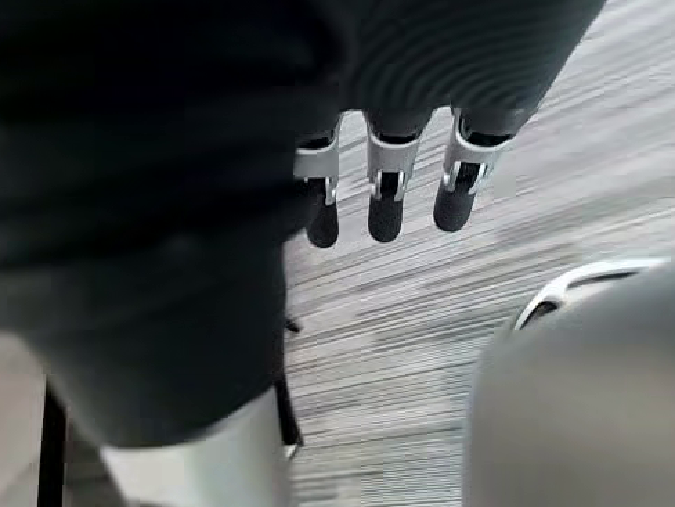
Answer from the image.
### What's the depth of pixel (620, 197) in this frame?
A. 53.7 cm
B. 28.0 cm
A.

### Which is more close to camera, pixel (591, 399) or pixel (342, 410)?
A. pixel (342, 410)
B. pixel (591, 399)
B.

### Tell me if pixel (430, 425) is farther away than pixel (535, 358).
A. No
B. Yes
B.

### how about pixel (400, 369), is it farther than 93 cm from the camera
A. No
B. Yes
A.

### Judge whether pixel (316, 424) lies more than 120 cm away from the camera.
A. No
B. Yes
A.

